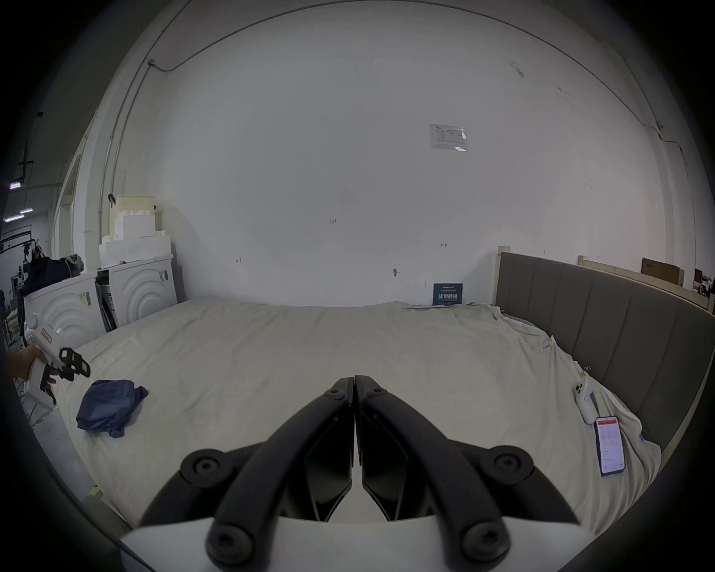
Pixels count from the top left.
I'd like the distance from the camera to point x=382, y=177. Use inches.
Depth: 40.8 inches.
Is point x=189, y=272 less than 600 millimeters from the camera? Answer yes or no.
no
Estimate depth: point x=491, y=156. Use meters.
It's roughly 0.928 meters from the lens.
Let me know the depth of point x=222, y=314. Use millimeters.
That's 965 millimeters.
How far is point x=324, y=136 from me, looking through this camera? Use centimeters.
Roughly 100.8 centimeters.
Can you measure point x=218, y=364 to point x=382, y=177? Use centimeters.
Straight line: 111.5 centimeters.
